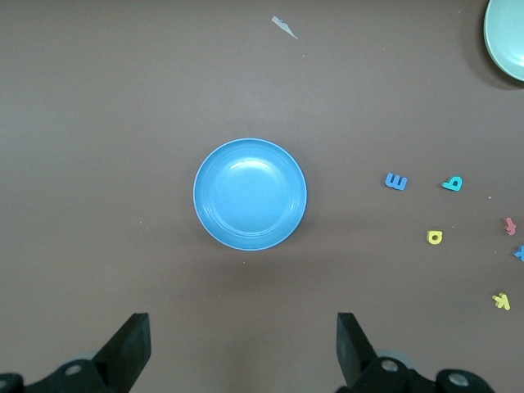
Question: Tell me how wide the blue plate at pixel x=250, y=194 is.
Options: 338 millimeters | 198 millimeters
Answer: 198 millimeters

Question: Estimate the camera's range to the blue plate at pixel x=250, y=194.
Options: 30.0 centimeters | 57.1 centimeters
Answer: 57.1 centimeters

